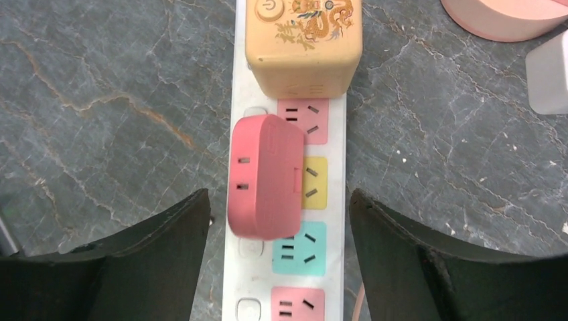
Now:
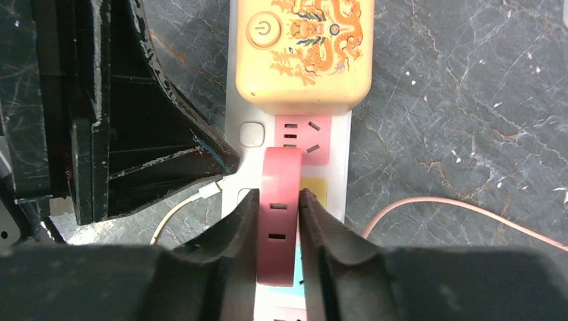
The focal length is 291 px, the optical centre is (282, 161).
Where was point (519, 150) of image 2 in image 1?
[509, 222]
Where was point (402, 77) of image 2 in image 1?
[393, 155]
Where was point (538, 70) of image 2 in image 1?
[515, 148]
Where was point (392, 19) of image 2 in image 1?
[380, 104]
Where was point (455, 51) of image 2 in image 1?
[439, 131]
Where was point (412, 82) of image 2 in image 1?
[403, 160]
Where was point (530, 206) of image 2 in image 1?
hidden
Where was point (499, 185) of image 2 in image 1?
hidden
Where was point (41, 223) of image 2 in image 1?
hidden
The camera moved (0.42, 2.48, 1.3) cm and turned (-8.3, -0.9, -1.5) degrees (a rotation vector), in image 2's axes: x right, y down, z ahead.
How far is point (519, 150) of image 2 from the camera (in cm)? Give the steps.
Same point in image 1: (509, 222)
Lens distortion: small
With the camera's turn undone = (509, 222) rotated by (8.3, 0.9, 1.5) degrees = (510, 185)
Shift in y = 185 - 150 = 35 px
Pixels from centre = 185 - 161 = 24 px
Depth = (focal length * move down - pixels from centre * move ahead) / shift = (291 * 2.48 - 24 * 1.3) / 35 = (721.68 - 31.2) / 35 = 690.48 / 35 = 19.7 cm
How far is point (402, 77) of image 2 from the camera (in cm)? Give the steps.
Same point in image 1: (393, 155)
Lens distortion: small
With the camera's turn undone = (393, 155) rotated by (8.3, 0.9, 1.5) degrees = (400, 115)
Shift in y = 115 - 77 = 38 px
Pixels from centre = 115 - 161 = -46 px
Depth = (focal length * move down - pixels from centre * move ahead) / shift = (291 * 2.48 - (-46) * 1.3) / 38 = (721.68 - (-59.8)) / 38 = 781.48 / 38 = 20.6 cm
